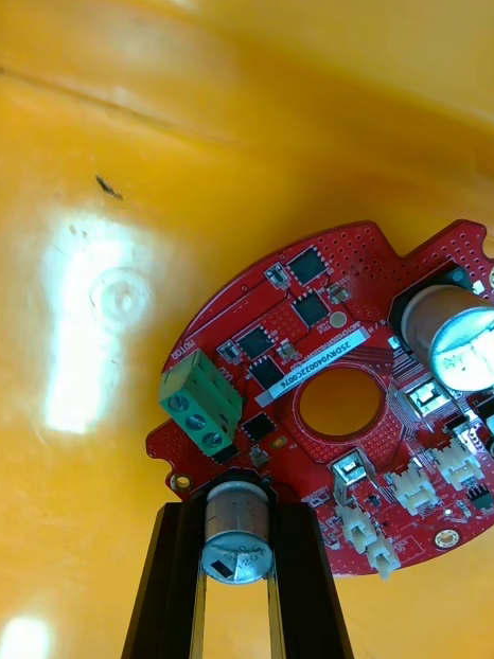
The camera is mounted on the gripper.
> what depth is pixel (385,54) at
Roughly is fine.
approx. 10 cm
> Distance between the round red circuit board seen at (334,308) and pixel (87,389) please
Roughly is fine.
approx. 8 cm
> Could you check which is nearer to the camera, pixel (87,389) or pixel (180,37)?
pixel (180,37)
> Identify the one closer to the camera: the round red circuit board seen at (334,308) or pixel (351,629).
the round red circuit board seen at (334,308)
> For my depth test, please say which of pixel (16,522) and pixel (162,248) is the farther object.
pixel (16,522)
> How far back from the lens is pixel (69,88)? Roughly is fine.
approx. 10 cm
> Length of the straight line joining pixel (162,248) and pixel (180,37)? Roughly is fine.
approx. 5 cm
